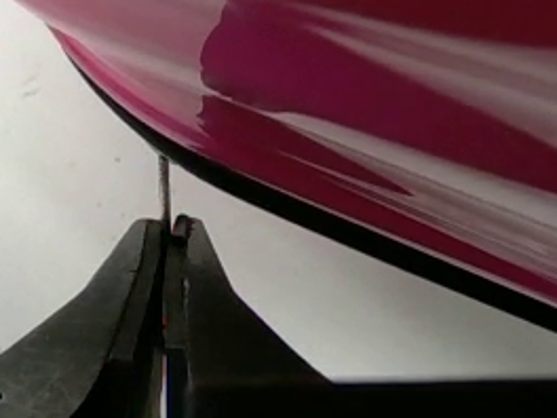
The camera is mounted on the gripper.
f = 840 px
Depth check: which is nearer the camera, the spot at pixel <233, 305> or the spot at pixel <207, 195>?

the spot at pixel <233, 305>

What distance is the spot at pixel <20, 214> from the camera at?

0.283 metres

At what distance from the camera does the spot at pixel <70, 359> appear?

0.084 metres

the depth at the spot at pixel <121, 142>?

0.272 metres

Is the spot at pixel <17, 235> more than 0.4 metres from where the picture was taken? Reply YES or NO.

NO

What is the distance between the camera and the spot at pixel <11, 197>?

0.284 metres

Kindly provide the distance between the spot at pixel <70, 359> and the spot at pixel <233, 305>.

0.025 metres

